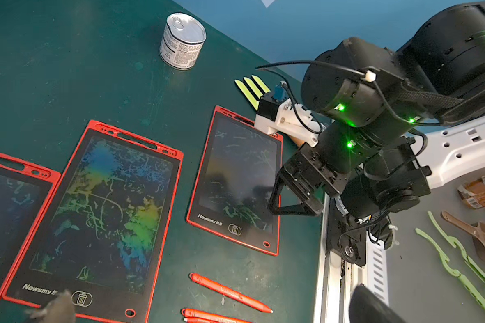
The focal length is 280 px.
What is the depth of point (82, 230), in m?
0.317
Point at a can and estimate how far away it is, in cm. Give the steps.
Location: (185, 31)
Edges: (163, 33), (200, 49)
Span in pixels = √((200 - 163)² + (49 - 33)²) = 40 px
Real span ≈ 7.0 cm
Depth = focal length · real span / span in pixels = 280 · 7.0 / 40 = 49.0 cm
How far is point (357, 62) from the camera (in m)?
0.245
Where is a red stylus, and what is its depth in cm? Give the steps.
Location: (204, 281)
Edges: (189, 275), (272, 312)
Span in pixels = √((272 - 189)² + (312 - 275)²) = 91 px
Real span ≈ 11.6 cm
Depth = focal length · real span / span in pixels = 280 · 11.6 / 91 = 35.7 cm
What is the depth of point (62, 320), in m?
0.080
